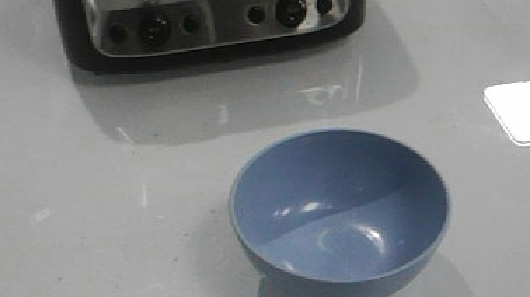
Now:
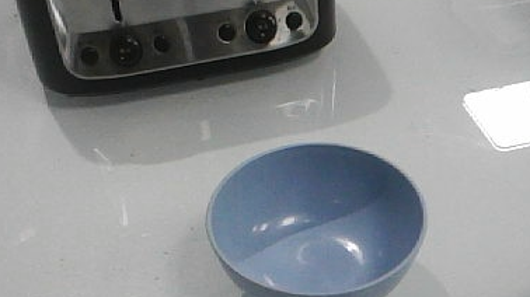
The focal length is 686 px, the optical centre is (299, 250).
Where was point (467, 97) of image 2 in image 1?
[495, 88]
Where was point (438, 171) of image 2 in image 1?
[463, 163]
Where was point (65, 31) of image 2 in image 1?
[95, 8]
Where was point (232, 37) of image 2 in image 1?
[260, 19]
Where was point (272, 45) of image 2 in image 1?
[301, 29]
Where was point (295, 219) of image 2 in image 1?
[317, 205]
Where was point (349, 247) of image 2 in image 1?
[371, 235]
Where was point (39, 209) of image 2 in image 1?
[62, 186]
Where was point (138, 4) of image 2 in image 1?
out of view
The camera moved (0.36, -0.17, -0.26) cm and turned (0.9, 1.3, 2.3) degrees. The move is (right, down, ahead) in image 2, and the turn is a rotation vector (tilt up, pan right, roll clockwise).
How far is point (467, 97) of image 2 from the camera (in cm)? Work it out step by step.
In image 1: (495, 88)
Lens distortion: small
With the camera's turn undone = (495, 88) rotated by (-0.9, -1.3, -2.3) degrees = (471, 93)
Parallax in x = 471 - 467 = 4 px, too small to triangulate
Depth by eye: about 59.3 cm
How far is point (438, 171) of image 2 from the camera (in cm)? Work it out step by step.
In image 1: (463, 163)
Lens distortion: small
With the camera's turn undone = (463, 163) rotated by (-0.9, -1.3, -2.3) degrees = (443, 168)
Parallax in x = 443 - 438 = 5 px, too small to triangulate
Depth by eye: about 52.8 cm
